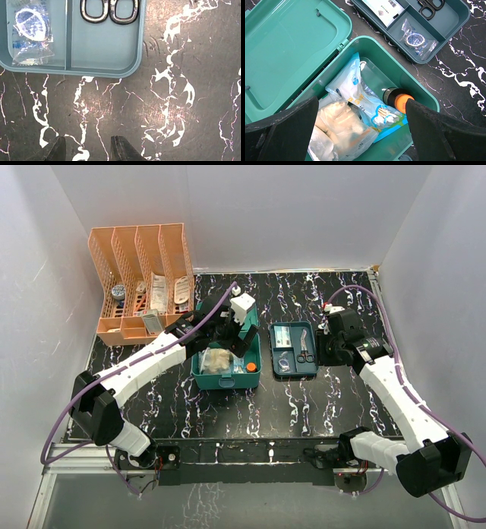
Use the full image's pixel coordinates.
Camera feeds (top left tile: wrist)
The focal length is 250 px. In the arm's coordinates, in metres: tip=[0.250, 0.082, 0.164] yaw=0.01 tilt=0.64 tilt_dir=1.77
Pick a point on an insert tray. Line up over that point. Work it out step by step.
Insert tray: at (100, 51)
Going straight down, the gripper lands at: (108, 94)
Error right in the image ≈ -0.010 m
Error up in the image ≈ 0.049 m
Image right, in the arm's axes = (cos(yaw), sin(yaw)) = (cos(0.01), sin(0.01)) = (1.000, 0.010)
Image up, in the arm's axes = (-sin(yaw), cos(yaw)) = (-0.010, 1.000)
Move = error right × image right + error up × image up = -0.010 × (1.000, 0.010) + 0.049 × (-0.010, 1.000) = (-0.010, 0.049) m
Target = tip + move = (0.250, 0.082) + (-0.010, 0.049) = (0.240, 0.131) m
Distance to move = √((-0.010)² + 0.049²) = 0.050 m
Lined up already (within 0.02 m)? 0.050 ≥ 0.02, so no
